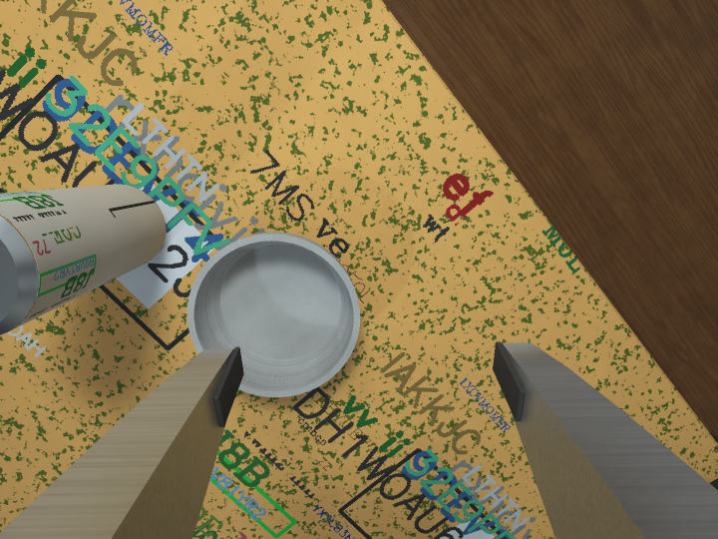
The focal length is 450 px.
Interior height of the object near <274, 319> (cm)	3.2
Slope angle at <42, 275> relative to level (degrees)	89
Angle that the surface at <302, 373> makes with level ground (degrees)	79
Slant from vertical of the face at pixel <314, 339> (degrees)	90
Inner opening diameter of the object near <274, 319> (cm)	9.6
